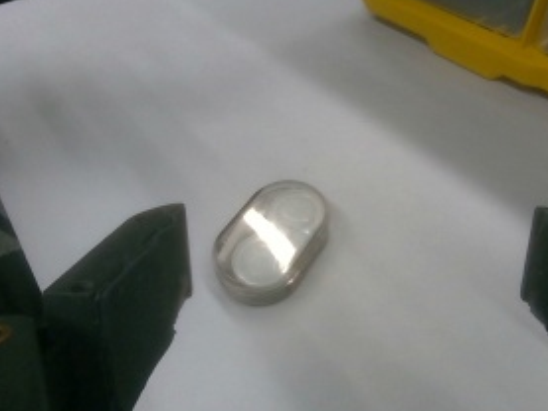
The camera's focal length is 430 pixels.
Which is at a greater distance from the camera, pixel column 38, row 279 or pixel column 74, row 83? Answer: pixel column 74, row 83
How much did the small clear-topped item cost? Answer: Can't tell from the photo.
Find the distance between pixel column 216, row 380 and pixel column 272, row 54. I need it in inches. Leave out the unit. Answer: 9.2
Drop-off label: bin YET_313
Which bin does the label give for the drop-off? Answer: Bin YET_313
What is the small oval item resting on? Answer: The small oval item is resting on a plain white surface.
If you stretched a string from pixel column 523, row 309 straight to the case near column 274, row 242, how long would it be? I need it in inches. Leave out the unit. Answer: 4.5
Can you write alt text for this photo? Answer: A small, shiny oval object with a clear top lies on a white surface between dark gripper fingers, with part of a yellow object in the corner.
